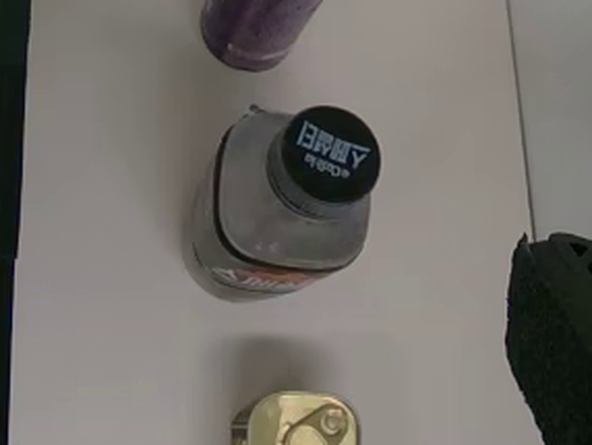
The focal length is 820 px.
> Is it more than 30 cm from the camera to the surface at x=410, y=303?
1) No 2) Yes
2
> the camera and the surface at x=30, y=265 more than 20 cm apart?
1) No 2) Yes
2
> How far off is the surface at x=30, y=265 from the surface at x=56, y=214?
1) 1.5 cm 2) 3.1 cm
2
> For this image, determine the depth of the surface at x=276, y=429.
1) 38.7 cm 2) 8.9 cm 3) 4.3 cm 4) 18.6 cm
1
